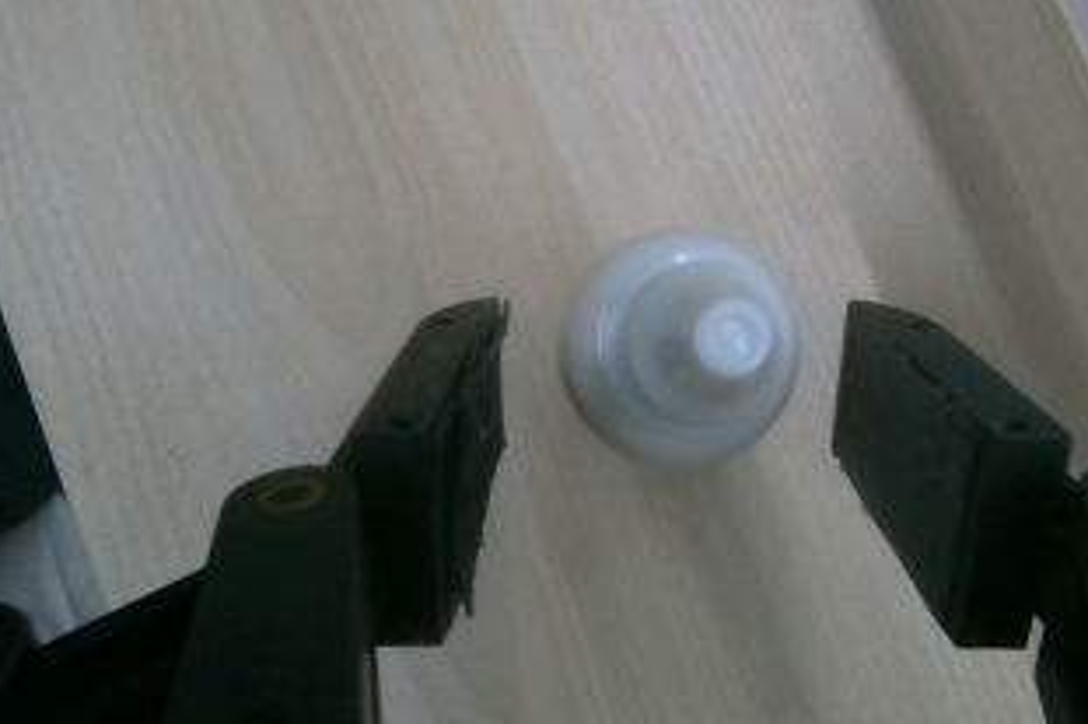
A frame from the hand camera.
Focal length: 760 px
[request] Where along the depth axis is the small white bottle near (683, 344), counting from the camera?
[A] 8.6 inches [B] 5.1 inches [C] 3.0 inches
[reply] [B]
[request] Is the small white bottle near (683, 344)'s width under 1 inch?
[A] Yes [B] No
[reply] [B]
